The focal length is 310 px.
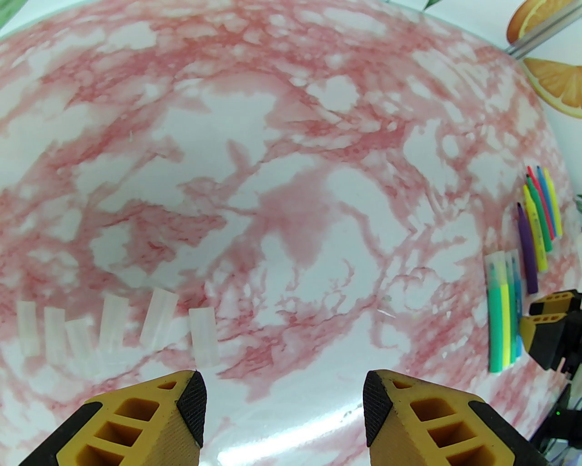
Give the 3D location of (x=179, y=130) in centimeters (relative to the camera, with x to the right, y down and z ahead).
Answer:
(-7.1, -7.2, 19.6)

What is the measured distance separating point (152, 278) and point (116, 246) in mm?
31

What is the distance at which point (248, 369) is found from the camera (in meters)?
0.181

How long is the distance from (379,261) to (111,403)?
0.201 m

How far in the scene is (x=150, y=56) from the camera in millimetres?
199

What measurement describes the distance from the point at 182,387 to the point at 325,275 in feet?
0.474

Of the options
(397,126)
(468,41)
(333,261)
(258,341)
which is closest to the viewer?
(258,341)

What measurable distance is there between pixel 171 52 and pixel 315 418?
301 millimetres

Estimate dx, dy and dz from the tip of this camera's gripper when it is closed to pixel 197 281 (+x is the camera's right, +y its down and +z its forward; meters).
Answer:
(-0.047, -0.017, 0.091)

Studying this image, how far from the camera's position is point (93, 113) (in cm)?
17.9

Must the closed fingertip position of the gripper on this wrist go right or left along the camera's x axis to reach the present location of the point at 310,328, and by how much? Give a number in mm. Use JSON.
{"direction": "right", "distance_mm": 24}

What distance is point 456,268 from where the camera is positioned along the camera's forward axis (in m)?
0.247

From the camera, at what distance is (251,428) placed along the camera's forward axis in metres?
0.173

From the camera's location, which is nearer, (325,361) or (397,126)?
(325,361)

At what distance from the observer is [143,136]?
188mm

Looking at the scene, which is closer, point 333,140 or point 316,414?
point 316,414

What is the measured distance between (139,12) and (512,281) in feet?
1.518

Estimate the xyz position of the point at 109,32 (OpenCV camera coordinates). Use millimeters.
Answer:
(-155, -180, 192)

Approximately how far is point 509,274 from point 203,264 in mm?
297

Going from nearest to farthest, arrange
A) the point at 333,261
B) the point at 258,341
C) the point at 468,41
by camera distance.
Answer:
the point at 258,341 < the point at 333,261 < the point at 468,41

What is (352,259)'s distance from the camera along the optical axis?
216 millimetres

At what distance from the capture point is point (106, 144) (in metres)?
0.179

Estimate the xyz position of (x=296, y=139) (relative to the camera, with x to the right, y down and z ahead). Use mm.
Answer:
(10, -71, 221)

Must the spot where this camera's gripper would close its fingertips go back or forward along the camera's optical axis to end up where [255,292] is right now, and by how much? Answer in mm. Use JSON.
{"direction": "forward", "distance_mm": 101}

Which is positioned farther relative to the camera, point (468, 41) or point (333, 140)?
point (468, 41)

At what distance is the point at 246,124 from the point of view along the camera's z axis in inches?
8.34

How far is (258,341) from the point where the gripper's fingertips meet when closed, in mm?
98
